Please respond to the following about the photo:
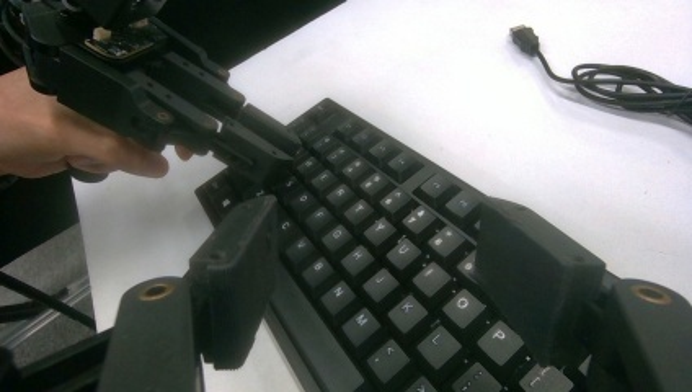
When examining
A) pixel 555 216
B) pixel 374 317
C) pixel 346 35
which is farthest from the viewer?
pixel 346 35

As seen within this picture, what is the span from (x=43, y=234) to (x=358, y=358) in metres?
1.307

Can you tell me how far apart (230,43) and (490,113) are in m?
0.357

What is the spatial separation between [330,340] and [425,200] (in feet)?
0.289

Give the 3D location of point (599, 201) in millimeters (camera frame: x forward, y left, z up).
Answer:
(188, -136, -3)

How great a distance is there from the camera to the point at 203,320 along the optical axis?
0.068 meters

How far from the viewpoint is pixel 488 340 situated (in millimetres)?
139

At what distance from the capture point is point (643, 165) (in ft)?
0.638

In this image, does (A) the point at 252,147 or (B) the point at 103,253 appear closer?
(A) the point at 252,147

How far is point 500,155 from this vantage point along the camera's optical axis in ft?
0.744

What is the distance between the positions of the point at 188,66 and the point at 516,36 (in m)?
0.259

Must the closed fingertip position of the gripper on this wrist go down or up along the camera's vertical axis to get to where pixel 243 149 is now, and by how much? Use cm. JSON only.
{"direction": "up", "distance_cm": 3.2}

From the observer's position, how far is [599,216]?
183 mm

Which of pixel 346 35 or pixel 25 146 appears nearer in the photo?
pixel 25 146

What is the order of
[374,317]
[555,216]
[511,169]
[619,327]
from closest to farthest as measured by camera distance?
[619,327] → [374,317] → [555,216] → [511,169]

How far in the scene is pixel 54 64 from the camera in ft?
0.525

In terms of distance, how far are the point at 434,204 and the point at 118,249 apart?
234 millimetres

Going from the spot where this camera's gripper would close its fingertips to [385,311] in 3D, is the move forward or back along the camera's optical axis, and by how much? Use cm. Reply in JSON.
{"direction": "forward", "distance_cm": 5.0}

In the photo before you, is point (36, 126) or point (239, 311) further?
point (36, 126)

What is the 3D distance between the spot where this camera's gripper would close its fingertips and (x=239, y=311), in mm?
54

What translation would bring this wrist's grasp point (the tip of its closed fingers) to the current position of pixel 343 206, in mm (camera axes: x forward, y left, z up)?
(95, 10, 0)

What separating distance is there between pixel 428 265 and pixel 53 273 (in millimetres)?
1526

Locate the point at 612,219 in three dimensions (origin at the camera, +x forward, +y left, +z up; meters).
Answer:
(0.179, -0.136, -0.012)

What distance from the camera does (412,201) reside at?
195 mm

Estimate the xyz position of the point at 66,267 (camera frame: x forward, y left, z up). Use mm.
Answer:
(1240, 985, -251)

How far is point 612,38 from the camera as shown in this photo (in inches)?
10.70

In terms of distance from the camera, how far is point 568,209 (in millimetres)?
190
